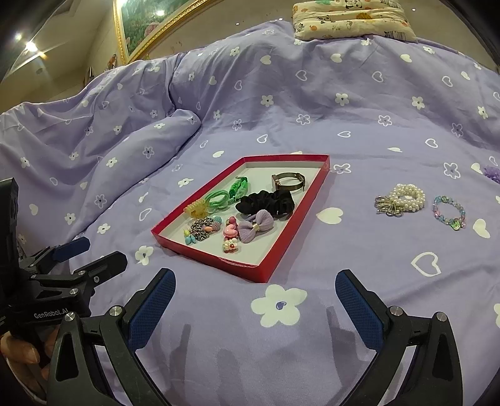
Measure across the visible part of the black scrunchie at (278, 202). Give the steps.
Physical span ≈ 8.9 cm
Edges: (235, 205), (293, 201)
Apparent span = √((293 - 235)² + (205 - 201)²) = 58 px
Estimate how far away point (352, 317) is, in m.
0.082
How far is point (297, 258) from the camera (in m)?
0.194
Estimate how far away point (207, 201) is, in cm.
32.2
